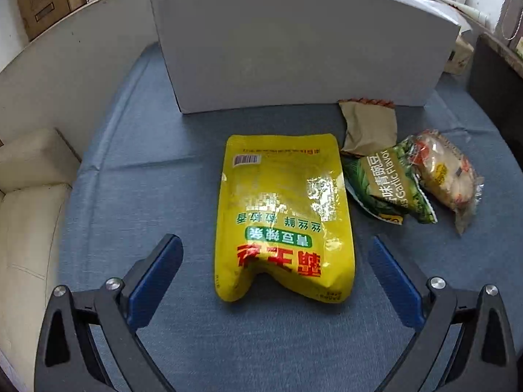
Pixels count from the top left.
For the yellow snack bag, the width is 0.083 metres.
